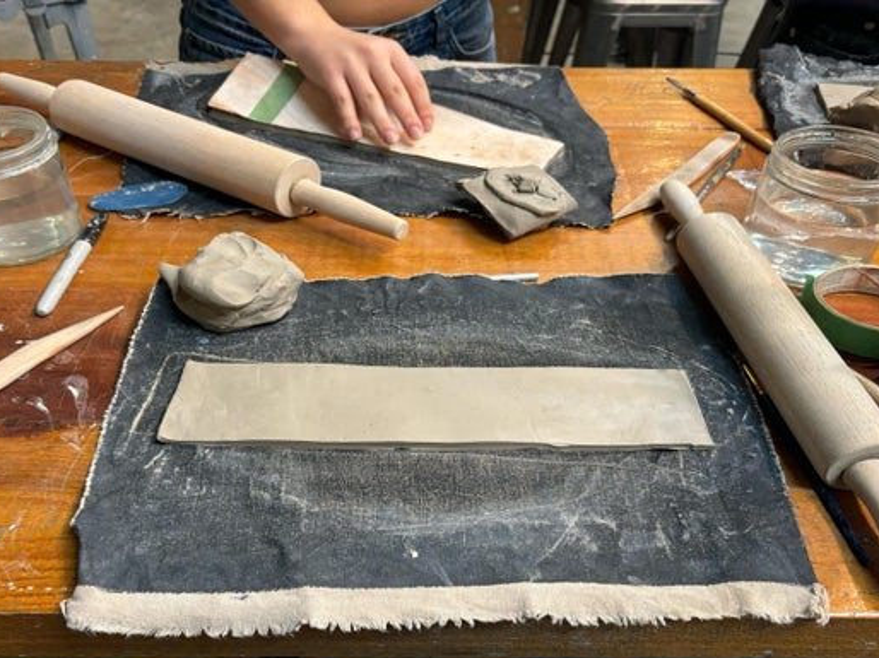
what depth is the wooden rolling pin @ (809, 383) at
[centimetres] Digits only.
53.9
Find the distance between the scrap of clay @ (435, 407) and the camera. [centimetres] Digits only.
56.1
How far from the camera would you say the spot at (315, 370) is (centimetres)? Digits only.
58.5
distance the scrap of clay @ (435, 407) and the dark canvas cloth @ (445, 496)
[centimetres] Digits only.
6.3
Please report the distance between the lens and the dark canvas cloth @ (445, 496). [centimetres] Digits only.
52.0
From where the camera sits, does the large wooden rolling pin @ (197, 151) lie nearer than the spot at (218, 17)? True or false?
True.
